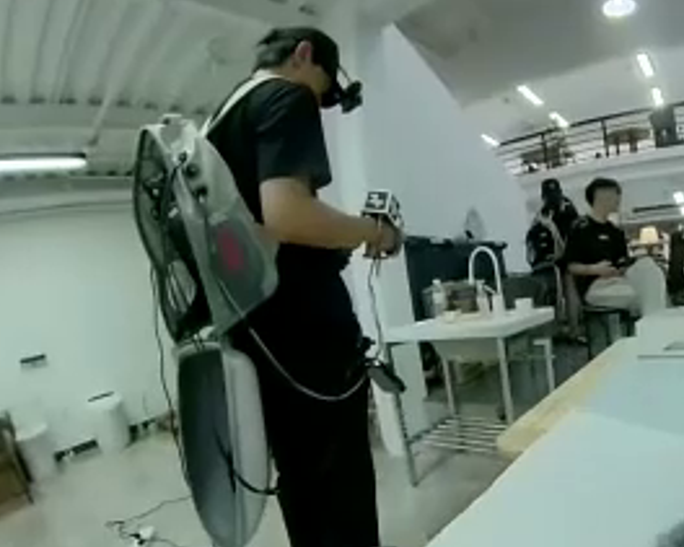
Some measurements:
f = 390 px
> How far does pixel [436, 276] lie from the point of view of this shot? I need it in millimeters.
2779mm
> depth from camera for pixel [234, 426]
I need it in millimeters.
758mm
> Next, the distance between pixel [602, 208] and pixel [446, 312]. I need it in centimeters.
127.1cm
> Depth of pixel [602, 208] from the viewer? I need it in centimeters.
213.7cm
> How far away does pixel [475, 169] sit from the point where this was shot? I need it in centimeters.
461.1cm
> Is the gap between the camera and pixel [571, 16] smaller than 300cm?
No
